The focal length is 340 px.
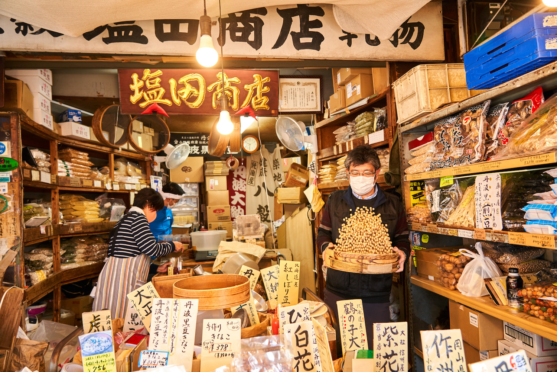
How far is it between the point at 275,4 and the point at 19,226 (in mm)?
2771

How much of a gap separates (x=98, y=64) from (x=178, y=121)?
118 inches

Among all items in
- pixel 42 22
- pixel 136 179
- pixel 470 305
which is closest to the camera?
pixel 470 305

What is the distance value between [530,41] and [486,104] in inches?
17.1

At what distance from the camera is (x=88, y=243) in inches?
171

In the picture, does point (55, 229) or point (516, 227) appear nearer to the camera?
point (516, 227)

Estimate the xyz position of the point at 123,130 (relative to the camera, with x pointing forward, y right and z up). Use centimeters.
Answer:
(430, -197, 71)

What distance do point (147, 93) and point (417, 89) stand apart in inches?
99.1

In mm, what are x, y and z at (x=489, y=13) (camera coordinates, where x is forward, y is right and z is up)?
(2797, 1744, 1419)

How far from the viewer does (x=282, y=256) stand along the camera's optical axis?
4254 mm

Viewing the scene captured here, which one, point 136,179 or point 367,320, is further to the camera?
point 136,179

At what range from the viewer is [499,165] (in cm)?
181

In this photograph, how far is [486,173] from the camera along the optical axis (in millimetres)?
2225

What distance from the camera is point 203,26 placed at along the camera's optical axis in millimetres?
2049

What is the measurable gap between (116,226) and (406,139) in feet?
8.96

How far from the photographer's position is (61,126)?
3895 mm

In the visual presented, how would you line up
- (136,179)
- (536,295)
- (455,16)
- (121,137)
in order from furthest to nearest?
(136,179) → (121,137) → (455,16) → (536,295)

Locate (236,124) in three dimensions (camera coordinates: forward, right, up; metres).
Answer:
(3.95, -0.49, 0.72)

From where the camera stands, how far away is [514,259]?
206 cm

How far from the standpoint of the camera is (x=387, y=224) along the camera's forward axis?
92.6 inches

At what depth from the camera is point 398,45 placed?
2.95 m

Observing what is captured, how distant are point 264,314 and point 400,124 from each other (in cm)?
190

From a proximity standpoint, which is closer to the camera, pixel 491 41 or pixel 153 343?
pixel 153 343
